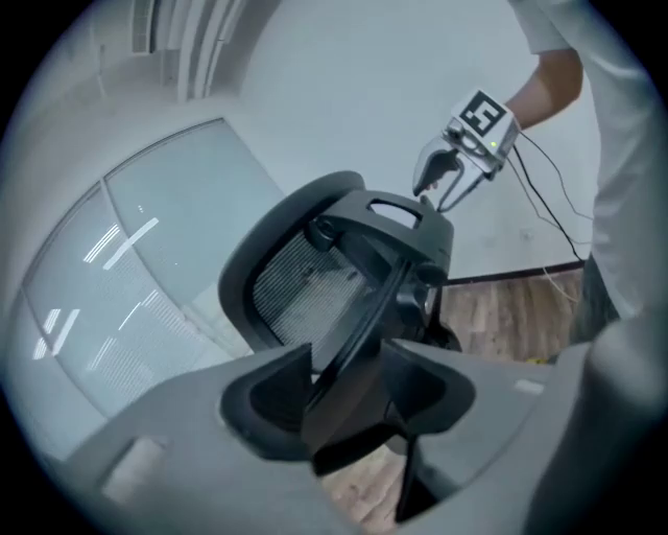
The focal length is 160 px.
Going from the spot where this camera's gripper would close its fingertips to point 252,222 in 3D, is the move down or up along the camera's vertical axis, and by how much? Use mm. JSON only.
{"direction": "up", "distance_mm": 361}

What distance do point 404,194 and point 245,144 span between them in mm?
1280

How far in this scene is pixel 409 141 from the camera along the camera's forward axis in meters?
0.69

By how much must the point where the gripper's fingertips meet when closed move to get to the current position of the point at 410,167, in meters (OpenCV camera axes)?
(0.412, -0.638, 0.686)

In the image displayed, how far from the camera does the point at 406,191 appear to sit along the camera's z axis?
909 millimetres

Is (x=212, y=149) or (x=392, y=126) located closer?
(x=392, y=126)

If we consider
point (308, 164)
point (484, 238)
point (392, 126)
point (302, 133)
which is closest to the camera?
point (392, 126)

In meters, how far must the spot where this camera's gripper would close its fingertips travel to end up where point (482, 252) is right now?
1.20

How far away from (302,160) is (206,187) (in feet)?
2.46

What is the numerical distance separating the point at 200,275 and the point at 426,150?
1137mm

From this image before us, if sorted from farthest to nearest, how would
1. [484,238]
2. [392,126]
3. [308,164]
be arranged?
[308,164] → [484,238] → [392,126]

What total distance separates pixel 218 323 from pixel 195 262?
15.18 inches

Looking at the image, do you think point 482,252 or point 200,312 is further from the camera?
point 482,252

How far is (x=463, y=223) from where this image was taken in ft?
2.68

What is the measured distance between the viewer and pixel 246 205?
96.7cm

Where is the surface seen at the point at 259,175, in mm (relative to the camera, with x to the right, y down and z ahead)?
(-617, -706, 1037)

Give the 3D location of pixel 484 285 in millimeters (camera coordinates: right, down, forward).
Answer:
(1074, 142, 918)

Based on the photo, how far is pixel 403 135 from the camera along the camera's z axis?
2.260 ft

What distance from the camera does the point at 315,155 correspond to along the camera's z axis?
1043 mm

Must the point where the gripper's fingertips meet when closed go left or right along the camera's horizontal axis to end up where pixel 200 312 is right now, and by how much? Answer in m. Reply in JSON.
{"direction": "left", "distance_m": 0.815}

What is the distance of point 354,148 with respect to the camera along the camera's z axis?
2.898 feet

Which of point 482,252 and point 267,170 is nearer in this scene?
point 482,252

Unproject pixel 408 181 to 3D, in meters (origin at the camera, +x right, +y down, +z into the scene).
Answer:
(0.425, -0.526, 0.856)

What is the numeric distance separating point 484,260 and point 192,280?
185.8 cm

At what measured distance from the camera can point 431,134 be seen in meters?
0.61

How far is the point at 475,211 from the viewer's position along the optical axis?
28.90 inches

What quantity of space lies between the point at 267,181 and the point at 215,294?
0.90 metres
